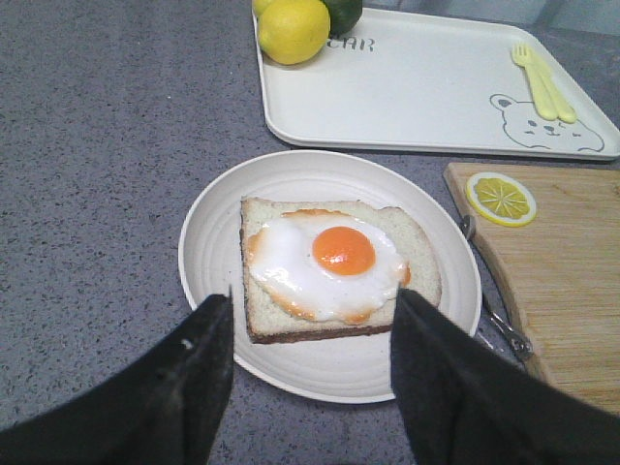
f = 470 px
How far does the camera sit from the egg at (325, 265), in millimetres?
306
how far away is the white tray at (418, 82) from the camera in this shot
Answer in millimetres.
530
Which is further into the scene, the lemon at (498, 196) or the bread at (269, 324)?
lemon
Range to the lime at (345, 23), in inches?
21.2
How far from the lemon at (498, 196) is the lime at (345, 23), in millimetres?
272
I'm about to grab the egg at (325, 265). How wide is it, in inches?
3.5
